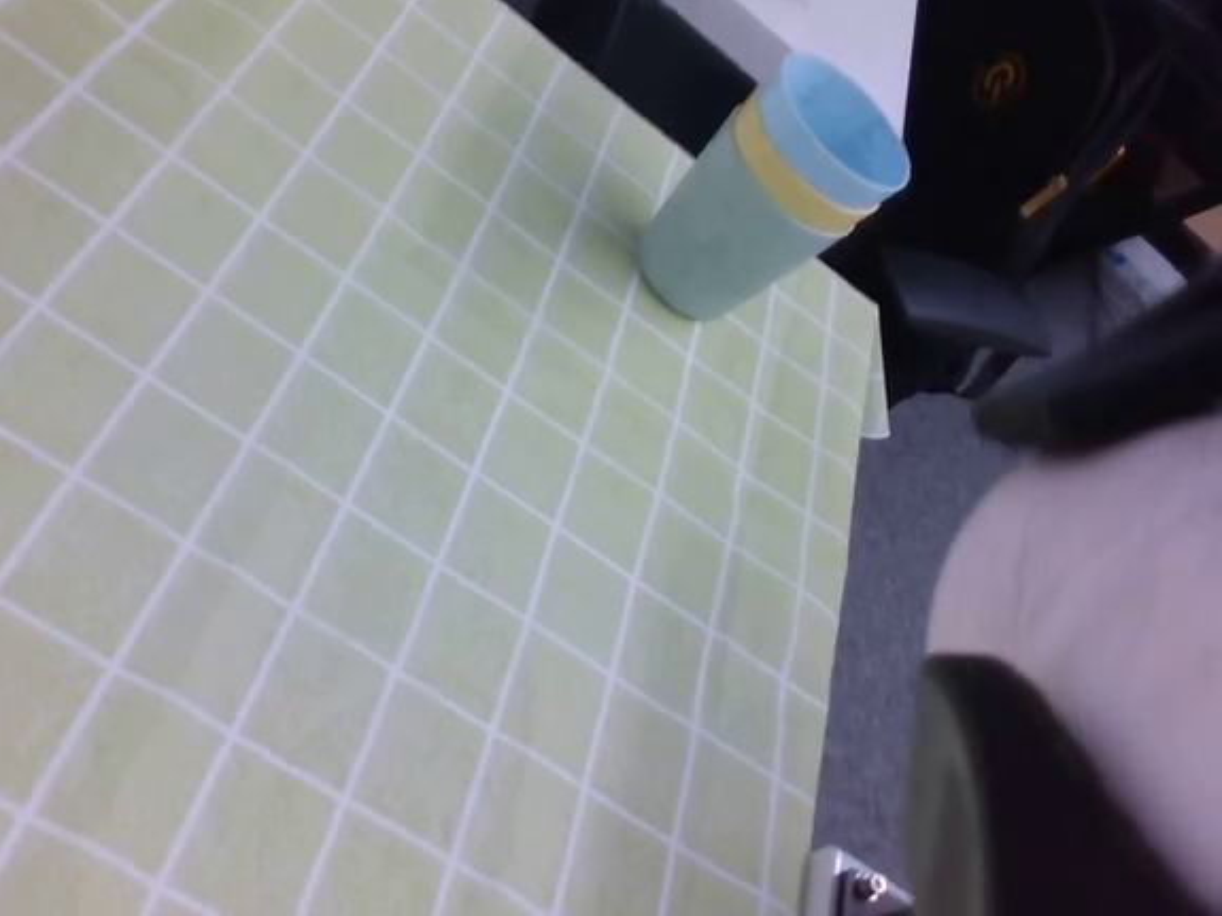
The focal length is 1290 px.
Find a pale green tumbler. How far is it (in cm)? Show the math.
Position in the image: (766, 194)
Edge pixels: (660, 299), (868, 99)
Size in pixels = sqrt((868 - 660)^2 + (299 - 99)^2) = 289 px
Actual size: about 12.3 cm
Distance = focal length * actual size / size in pixels = 1290 * 12.3 / 289 = 54.9 cm
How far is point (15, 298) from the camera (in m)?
0.39
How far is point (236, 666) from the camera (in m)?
0.36
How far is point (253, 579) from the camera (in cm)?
37.9
